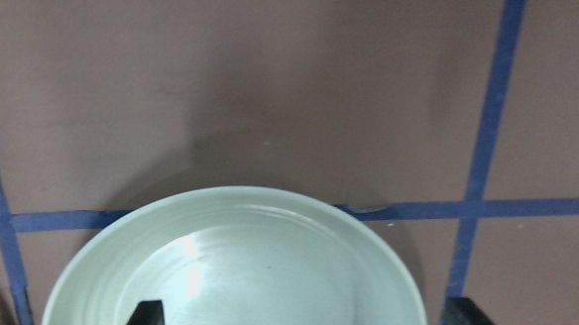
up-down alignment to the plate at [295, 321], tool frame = 5 centimetres down
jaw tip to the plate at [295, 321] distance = 10 centimetres
